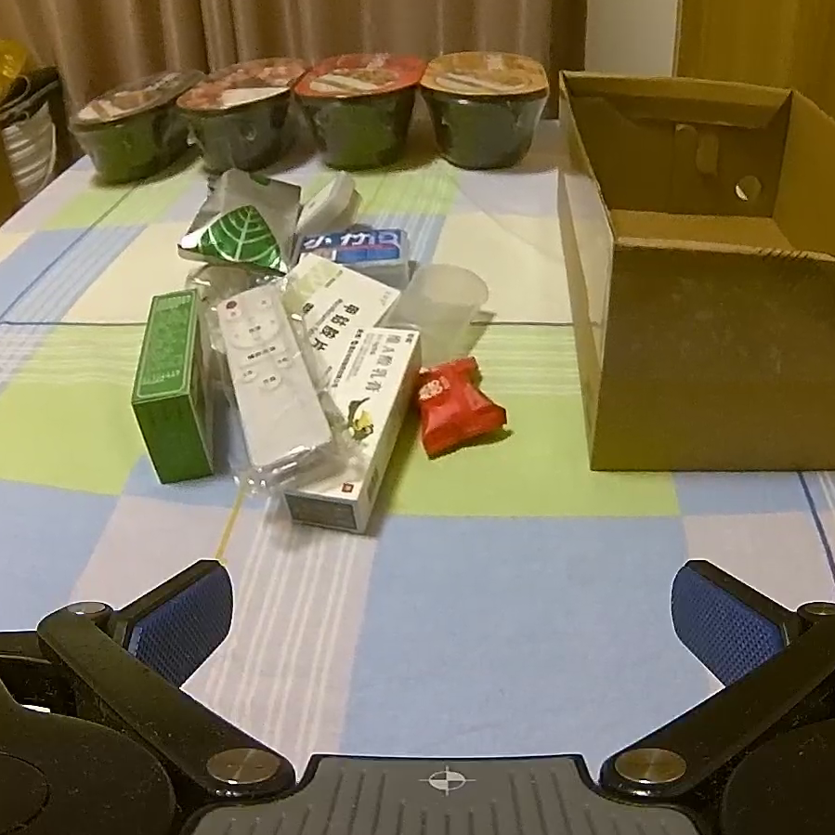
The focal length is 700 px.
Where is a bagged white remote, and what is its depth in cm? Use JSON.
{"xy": [269, 375], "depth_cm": 34.7}
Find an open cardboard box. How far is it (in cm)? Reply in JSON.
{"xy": [755, 361], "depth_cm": 30.3}
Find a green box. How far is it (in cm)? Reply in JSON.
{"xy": [170, 384], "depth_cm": 33.3}
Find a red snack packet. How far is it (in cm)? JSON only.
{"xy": [455, 403], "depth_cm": 37.4}
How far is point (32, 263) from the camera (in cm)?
57.8
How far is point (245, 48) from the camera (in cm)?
148.6
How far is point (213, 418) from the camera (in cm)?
37.6
